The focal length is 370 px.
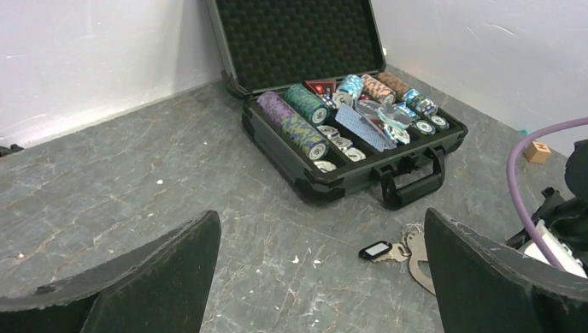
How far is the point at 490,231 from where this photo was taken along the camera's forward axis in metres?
0.518

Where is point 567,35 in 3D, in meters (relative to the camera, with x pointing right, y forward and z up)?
(0.530, 0.672, 0.254)

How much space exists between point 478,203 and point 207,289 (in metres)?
0.533

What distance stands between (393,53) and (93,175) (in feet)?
2.407

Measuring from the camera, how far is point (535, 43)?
711 mm

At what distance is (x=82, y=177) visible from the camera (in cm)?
47.4

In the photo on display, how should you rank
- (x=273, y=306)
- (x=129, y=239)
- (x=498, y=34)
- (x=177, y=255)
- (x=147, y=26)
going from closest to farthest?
(x=177, y=255), (x=273, y=306), (x=129, y=239), (x=147, y=26), (x=498, y=34)

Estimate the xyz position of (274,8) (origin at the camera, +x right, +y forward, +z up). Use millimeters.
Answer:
(-31, 626, 263)

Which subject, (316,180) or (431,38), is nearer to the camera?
(316,180)

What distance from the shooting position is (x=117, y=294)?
0.259ft

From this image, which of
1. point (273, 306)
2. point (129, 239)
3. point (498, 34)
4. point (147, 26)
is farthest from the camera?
point (498, 34)

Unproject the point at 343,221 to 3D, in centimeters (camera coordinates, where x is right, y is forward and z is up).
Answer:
(6.6, 48.8, -7.3)

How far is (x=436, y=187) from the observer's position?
55.1cm

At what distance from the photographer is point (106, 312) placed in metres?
0.075

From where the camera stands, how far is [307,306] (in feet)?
1.280

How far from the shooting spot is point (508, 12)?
72.2 cm

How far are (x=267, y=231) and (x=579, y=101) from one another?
69.0 centimetres

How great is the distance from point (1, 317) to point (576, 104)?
90.9cm

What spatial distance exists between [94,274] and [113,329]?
0.061 ft

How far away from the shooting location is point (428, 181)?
54.2cm

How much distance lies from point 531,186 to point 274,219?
1.546 feet

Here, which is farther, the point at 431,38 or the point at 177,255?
the point at 431,38
